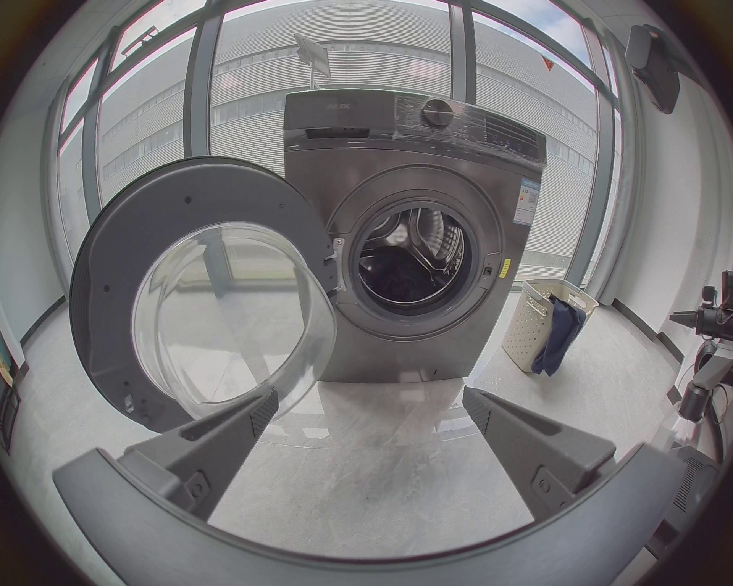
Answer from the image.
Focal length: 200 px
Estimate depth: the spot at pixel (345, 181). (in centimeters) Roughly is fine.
36 centimeters.
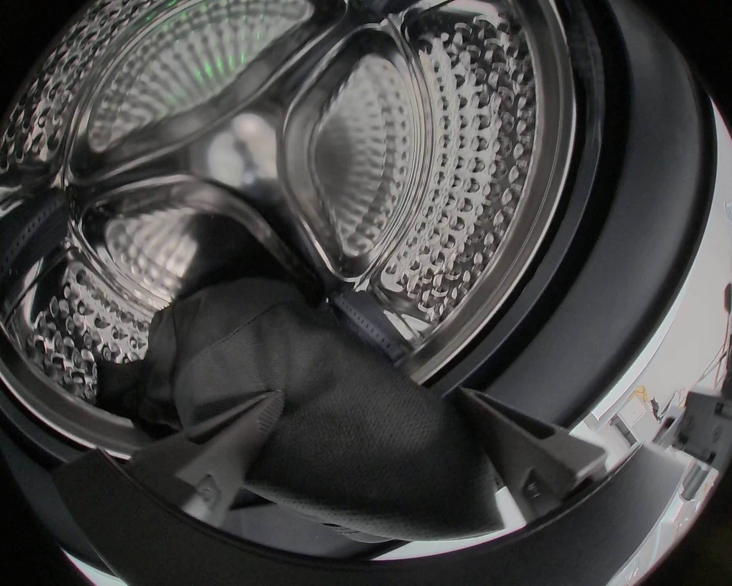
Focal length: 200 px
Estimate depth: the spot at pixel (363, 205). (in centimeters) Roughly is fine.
27 centimeters.
